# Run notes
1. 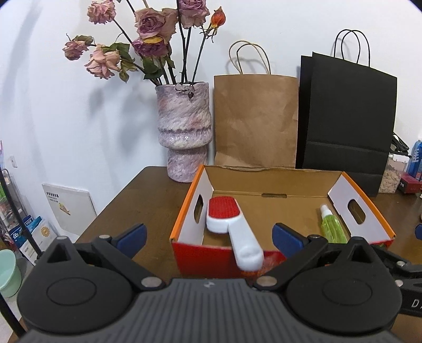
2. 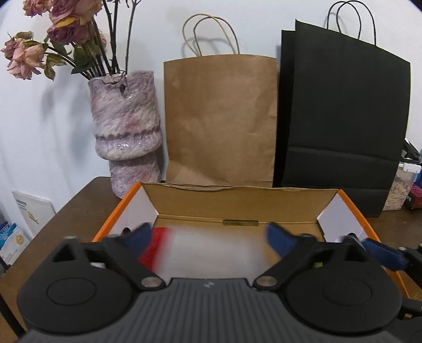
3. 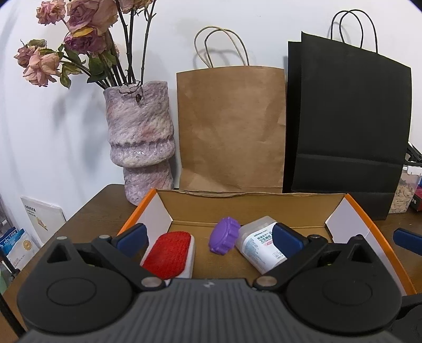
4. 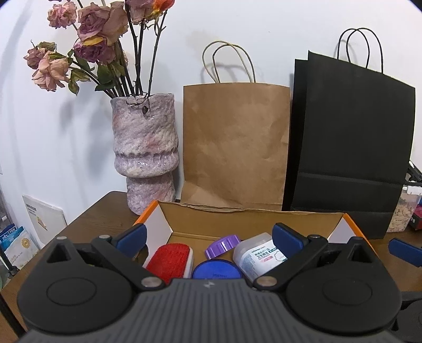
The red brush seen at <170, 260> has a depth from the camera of 222 mm.
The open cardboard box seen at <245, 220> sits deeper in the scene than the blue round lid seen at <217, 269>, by 61 mm.
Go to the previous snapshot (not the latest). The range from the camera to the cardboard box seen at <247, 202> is 299 mm.
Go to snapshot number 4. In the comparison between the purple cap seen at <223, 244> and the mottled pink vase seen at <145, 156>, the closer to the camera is the purple cap.
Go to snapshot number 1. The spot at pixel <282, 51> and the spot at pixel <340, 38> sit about 184 mm from each other.
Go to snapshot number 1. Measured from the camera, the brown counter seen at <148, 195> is 437 mm away.
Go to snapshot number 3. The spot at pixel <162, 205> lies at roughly 313 mm from the camera.
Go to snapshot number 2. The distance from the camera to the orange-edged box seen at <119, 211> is 227 mm.
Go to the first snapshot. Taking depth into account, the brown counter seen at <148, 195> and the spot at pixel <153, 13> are 377 mm apart.
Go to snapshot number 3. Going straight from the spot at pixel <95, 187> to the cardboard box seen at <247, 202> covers 472 mm.
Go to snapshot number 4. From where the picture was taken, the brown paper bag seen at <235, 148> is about 342 mm away.
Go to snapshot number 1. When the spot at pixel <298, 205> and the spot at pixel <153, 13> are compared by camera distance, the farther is the spot at pixel <298, 205>.
